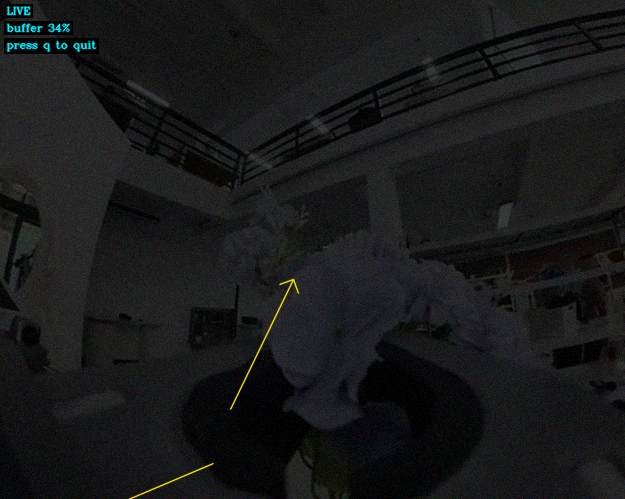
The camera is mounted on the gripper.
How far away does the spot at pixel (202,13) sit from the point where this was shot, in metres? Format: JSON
{"estimate_m": 3.0}

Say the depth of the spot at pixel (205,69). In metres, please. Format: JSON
{"estimate_m": 4.1}

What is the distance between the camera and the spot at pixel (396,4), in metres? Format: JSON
{"estimate_m": 2.4}

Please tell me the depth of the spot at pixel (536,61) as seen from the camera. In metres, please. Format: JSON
{"estimate_m": 1.3}

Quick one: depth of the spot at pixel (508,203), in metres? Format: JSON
{"estimate_m": 2.3}

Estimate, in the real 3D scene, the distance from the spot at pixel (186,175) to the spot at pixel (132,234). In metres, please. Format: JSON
{"estimate_m": 1.5}

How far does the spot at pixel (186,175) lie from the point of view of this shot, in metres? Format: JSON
{"estimate_m": 3.0}

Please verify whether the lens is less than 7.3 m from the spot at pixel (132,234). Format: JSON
{"estimate": true}

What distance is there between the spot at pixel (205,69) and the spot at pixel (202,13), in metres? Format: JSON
{"estimate_m": 1.3}

